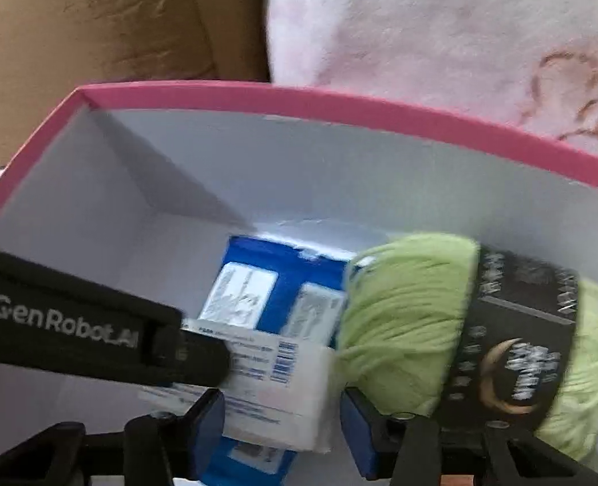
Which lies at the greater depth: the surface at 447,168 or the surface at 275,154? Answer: The surface at 275,154.
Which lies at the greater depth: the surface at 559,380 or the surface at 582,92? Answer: The surface at 582,92.
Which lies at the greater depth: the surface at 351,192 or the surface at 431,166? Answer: The surface at 351,192.
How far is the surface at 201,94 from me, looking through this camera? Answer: Approximately 17 centimetres.
